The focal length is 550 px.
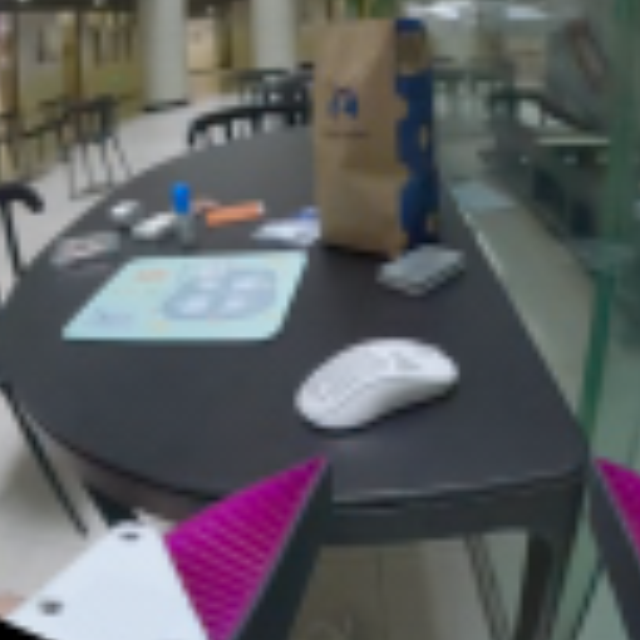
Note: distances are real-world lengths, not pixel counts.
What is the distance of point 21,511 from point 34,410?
4.092ft

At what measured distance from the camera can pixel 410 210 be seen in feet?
2.150

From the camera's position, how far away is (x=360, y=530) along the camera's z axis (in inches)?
13.53

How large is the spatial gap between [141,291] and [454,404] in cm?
42.6

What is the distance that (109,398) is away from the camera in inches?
18.51

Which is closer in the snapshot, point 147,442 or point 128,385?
point 147,442

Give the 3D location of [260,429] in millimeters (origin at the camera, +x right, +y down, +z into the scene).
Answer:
(-48, 84, 417)

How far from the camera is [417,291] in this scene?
585mm

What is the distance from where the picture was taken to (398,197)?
0.641 m

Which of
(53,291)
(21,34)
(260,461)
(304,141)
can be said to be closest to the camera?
(260,461)

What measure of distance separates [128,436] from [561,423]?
0.337 metres

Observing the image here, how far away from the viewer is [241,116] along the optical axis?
2109mm

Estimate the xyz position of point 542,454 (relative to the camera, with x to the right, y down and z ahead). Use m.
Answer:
(0.148, 0.096, 0.349)

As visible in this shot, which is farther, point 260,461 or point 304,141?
point 304,141

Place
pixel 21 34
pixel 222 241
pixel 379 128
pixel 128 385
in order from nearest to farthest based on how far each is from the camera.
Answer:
1. pixel 128 385
2. pixel 379 128
3. pixel 222 241
4. pixel 21 34

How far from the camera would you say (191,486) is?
369 millimetres

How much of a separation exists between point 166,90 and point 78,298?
25.989 feet

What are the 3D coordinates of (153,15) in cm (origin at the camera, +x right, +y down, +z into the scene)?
(-273.5, -430.0, 698.0)

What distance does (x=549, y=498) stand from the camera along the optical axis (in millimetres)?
337

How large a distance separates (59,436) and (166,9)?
8.262 meters

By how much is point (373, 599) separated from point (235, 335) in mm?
792

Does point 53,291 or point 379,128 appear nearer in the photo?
point 379,128

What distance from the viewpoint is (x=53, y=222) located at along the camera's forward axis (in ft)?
13.038
